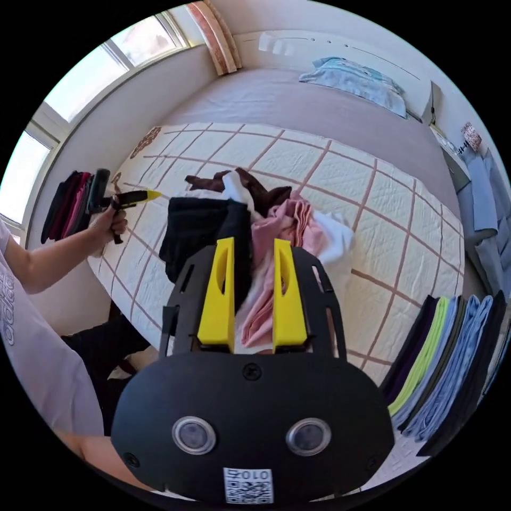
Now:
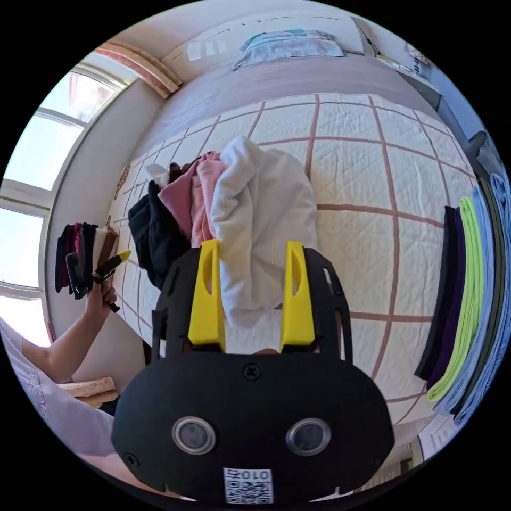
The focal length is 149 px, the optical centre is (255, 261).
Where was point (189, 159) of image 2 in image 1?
[243, 163]
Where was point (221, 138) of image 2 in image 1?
[282, 159]
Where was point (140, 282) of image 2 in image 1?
[147, 268]
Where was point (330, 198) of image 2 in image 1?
[359, 266]
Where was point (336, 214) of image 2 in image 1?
[359, 280]
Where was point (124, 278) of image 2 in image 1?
[124, 253]
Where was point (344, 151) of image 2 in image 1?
[380, 230]
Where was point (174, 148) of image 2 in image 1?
[223, 138]
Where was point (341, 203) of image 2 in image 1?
[365, 272]
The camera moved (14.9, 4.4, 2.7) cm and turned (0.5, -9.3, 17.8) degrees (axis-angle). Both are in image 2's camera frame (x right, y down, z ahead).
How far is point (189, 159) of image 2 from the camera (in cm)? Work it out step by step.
In image 1: (243, 163)
Lens distortion: too large to triangulate
Estimated depth: about 39.8 cm
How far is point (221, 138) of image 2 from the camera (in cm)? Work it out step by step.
In image 1: (282, 159)
Lens distortion: too large to triangulate
Estimated depth: about 35.7 cm
